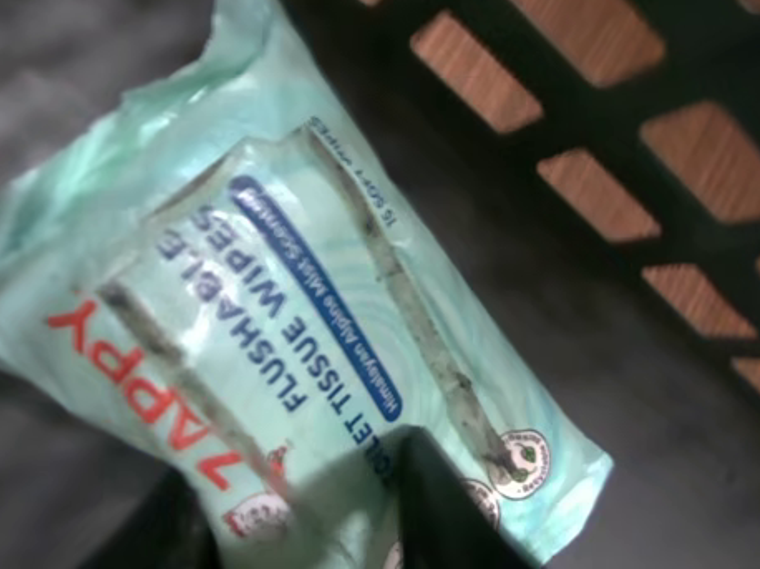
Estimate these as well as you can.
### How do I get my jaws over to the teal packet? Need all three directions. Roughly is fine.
left: 14 mm, up: 40 mm, back: 6 mm

